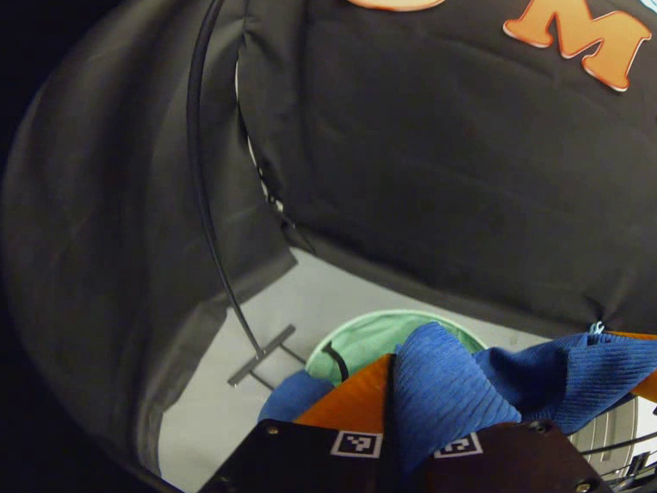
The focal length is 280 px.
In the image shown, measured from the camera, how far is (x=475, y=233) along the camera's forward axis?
77.4cm

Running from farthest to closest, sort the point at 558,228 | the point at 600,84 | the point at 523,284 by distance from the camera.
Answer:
the point at 523,284 > the point at 558,228 > the point at 600,84

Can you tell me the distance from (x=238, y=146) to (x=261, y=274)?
1.703 ft

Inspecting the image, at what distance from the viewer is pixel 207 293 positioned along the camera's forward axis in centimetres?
89.9

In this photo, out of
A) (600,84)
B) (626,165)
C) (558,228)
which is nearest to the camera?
(600,84)

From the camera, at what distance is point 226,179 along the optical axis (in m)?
0.79

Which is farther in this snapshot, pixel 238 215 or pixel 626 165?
pixel 238 215

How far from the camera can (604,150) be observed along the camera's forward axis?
40.4 cm

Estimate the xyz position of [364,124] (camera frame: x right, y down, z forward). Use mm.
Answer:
(81, -375, 679)

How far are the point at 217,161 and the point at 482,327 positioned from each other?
1.21 meters

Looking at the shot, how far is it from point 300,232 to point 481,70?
2.831 ft

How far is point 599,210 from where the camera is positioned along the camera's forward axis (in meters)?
0.51

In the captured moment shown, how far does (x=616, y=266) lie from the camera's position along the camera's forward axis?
56.8 centimetres

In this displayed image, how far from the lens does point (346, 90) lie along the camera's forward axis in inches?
24.51

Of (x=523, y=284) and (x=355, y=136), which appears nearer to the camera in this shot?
(x=355, y=136)

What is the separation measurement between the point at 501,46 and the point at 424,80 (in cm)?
21.8

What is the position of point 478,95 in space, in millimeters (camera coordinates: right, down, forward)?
(329, -417, 492)

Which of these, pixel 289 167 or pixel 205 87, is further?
pixel 289 167

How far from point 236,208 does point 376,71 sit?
0.61 m

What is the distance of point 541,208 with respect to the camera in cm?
61.8

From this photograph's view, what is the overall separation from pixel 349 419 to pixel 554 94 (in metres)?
0.77

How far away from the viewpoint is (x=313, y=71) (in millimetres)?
615

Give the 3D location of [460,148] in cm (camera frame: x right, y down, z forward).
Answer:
(33.0, -29.3, 61.4)
